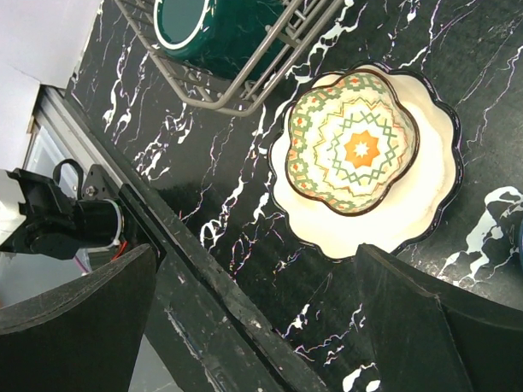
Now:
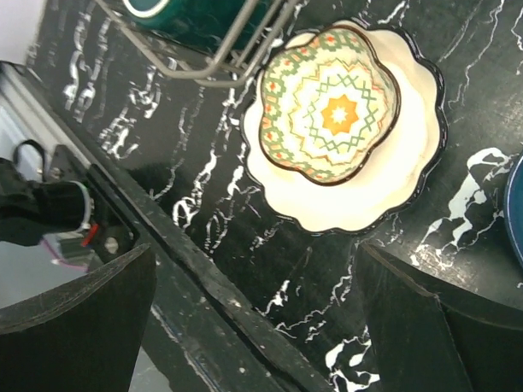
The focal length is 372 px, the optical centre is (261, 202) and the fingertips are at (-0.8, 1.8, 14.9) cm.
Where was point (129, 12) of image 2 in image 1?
[161, 44]
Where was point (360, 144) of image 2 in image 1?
[380, 178]
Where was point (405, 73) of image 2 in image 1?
[424, 113]
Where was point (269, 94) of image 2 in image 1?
[296, 128]
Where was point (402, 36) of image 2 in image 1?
[420, 80]
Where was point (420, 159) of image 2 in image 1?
[437, 194]
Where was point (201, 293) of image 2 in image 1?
[223, 312]
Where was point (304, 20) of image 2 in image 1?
[331, 61]
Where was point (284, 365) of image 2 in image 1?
[301, 388]
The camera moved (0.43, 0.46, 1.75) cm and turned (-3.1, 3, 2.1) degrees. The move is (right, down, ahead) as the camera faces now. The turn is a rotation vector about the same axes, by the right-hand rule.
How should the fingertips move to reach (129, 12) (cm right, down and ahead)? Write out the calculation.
Match in image 1: (161, 44)
Lens distortion: too large to triangulate
Depth ≈ 27.1 cm
Right of the camera ≈ -9.7 cm
Down from the camera ≈ -14.0 cm
Offset = (right, down, depth) − fingertips = (-9.7, -14.0, 27.1) − (-0.8, 1.8, 14.9) = (-8.9, -15.8, 12.2) cm
Would the fingertips close on that exact spot? no
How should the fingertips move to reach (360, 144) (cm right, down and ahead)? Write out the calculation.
Match in image 1: (380, 178)
Lens distortion: small
Without the rotation = (380, 178) rotated by (3.1, -3, -2.1) degrees = (358, 154)
Disparity in y = 154 − 144 = 10 px
Pixels from centre = 154 − 202 = -48 px
Depth = (focal length × move down − pixels from centre × move ahead) ÷ disparity = (372 × 0.46 − (-48) × 1.75) ÷ 10 = (171.12 − (-84)) ÷ 10 = 255.12 ÷ 10 = 25.5 cm
Right of the camera = (x − centre x) × depth ÷ focal length = (360 − 261) × 25.5 ÷ 372 = 6.8 cm
Down from the camera = (y − centre y) × depth ÷ focal length = (144 − 202) × 25.5 ÷ 372 = -4.0 cm
Offset = (right, down, depth) − fingertips = (6.8, -4.0, 25.5) − (-0.8, 1.8, 14.9) = (7.6, -5.8, 10.6) cm
Would the fingertips close on that exact spot? no
